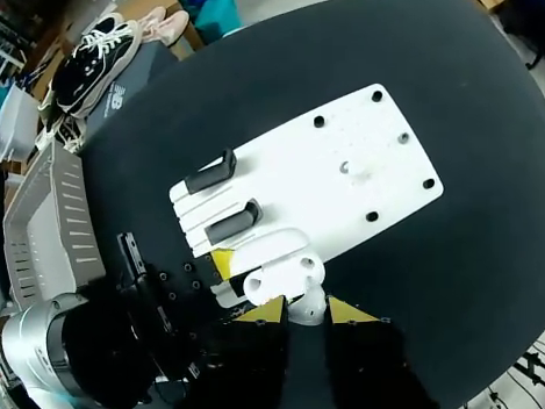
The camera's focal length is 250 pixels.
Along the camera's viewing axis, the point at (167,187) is 30cm out.
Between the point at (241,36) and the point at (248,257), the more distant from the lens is the point at (241,36).
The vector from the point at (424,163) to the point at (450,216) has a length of 7cm.
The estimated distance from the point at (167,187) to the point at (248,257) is 22cm.
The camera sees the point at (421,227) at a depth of 24cm.
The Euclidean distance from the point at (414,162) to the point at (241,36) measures 30cm.
